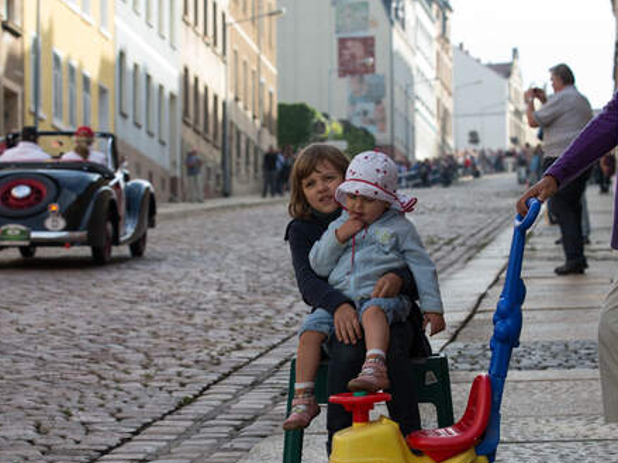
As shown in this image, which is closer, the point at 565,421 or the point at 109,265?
the point at 565,421

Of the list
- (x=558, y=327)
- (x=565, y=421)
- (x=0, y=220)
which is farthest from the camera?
(x=0, y=220)

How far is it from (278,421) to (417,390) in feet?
7.18

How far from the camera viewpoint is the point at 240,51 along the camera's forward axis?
246 feet

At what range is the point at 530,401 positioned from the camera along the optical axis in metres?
7.96

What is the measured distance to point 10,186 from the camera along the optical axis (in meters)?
19.0

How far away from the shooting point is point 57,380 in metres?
9.67

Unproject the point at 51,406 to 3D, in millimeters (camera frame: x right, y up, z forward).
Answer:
(-1285, -871, 8681)

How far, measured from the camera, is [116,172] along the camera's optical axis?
20261 millimetres

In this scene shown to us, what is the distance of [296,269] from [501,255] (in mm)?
14003

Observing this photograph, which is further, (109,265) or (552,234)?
(552,234)

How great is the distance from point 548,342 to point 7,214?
9.41 m

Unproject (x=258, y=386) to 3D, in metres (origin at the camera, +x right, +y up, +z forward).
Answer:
(-0.27, -0.83, 9.35)

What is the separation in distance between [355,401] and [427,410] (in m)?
2.33

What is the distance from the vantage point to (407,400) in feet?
18.7

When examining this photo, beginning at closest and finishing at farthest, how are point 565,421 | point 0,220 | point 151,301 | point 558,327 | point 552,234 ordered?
point 565,421 → point 558,327 → point 151,301 → point 0,220 → point 552,234

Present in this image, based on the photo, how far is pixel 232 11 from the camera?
73.2 metres

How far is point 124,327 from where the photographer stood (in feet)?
41.9

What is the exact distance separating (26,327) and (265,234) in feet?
46.2

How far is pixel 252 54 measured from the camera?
77834 millimetres

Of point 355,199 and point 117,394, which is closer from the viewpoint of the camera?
point 355,199

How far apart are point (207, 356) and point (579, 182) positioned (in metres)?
4.65

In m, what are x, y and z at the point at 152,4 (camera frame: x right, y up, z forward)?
(-5.14, 7.45, 57.43)
